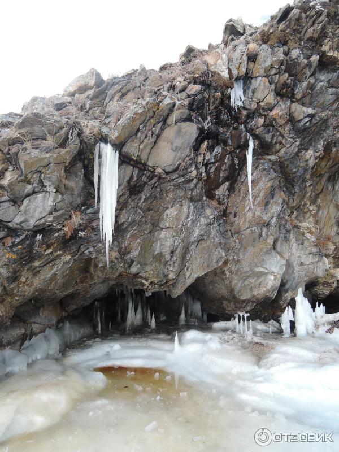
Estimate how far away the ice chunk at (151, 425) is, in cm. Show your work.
Edges: (145, 431), (157, 422)
Actual size: about 33.6 cm
Apparent size = sqrt((157 - 145)^2 + (431 - 422)^2) = 15 px
Focal length: about 280 px
Distance = focal length * actual size / apparent size = 280 * 33.6 / 15 = 627.2 cm
